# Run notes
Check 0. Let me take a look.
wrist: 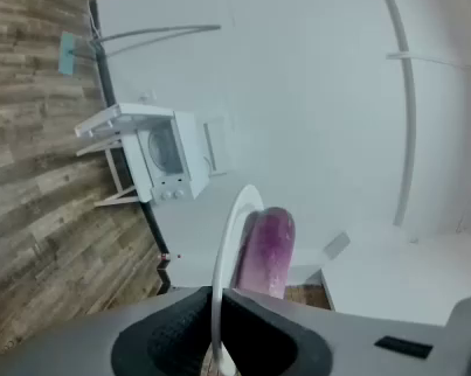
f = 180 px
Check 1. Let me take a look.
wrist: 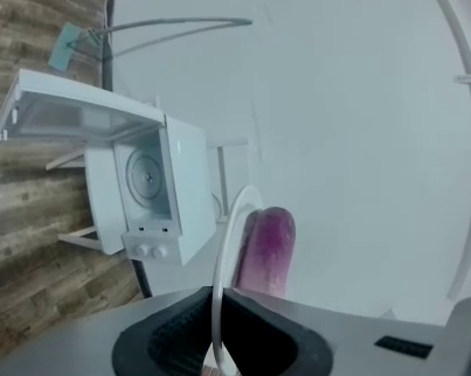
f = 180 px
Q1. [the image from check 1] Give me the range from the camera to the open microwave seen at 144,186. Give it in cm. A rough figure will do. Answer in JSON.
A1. {"estimate_cm": 62}

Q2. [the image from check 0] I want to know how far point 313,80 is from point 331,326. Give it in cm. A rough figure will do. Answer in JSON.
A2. {"estimate_cm": 121}

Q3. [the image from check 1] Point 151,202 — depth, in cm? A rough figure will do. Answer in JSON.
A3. {"estimate_cm": 64}

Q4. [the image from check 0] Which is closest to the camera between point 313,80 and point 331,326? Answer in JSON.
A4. {"estimate": "point 331,326"}

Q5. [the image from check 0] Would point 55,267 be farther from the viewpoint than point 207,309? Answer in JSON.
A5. {"estimate": true}

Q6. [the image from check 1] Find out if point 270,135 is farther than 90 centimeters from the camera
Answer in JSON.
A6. {"estimate": false}

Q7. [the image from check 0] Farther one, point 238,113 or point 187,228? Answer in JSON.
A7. {"estimate": "point 187,228"}

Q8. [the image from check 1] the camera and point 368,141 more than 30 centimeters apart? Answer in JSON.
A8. {"estimate": true}

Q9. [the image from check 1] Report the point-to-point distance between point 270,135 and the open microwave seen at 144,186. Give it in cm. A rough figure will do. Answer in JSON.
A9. {"estimate_cm": 55}

